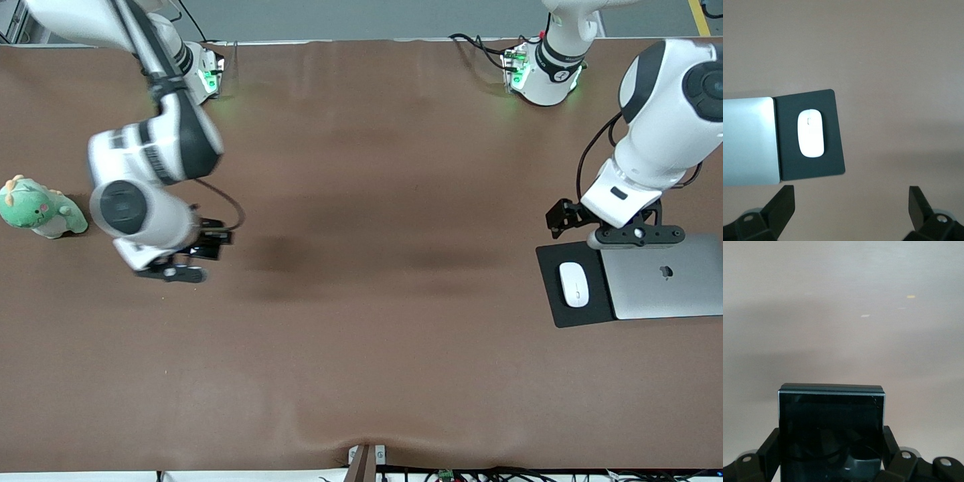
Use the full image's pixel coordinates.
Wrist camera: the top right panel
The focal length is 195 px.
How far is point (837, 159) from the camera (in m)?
0.471
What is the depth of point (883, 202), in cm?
47.6
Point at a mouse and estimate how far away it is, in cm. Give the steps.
Position in the image: (811, 132)
Opposite edges: (808, 109), (812, 157)
Span in the image = √((812 − 808)² + (157 − 109)²) = 48 px
Real span ≈ 11.4 cm
Depth = focal length × real span ÷ span in the image = 195 × 11.4 ÷ 48 = 46.3 cm
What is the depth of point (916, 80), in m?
0.457
